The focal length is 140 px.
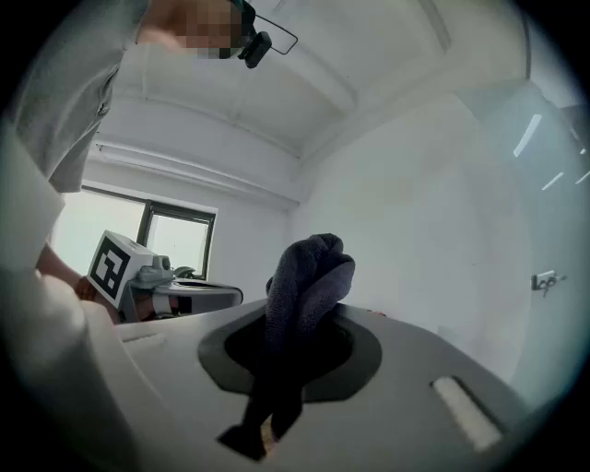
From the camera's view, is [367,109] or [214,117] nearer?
[367,109]

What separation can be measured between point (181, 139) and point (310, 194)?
6.684 ft

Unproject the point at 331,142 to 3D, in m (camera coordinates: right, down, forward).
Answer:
(0.510, -1.250, 1.732)

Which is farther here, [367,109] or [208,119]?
[208,119]

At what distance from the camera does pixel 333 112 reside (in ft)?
5.81

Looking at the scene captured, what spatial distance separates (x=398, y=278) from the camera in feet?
2.84

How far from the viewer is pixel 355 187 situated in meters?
1.32

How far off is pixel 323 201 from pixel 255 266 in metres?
1.25

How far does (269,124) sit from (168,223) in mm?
2235

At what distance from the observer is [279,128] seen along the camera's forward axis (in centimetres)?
214.1

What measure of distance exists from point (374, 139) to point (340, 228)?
1009mm

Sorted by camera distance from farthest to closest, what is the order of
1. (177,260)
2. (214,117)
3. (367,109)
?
(214,117)
(177,260)
(367,109)

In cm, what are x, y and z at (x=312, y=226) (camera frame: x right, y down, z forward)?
(22.2, -6.6, 180.6)

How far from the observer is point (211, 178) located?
1.40 m

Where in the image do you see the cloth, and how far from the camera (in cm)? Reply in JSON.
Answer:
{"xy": [308, 280], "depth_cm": 8.7}

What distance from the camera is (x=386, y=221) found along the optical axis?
1.02m

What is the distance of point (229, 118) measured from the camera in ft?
5.97

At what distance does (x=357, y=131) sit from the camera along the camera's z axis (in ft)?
4.51
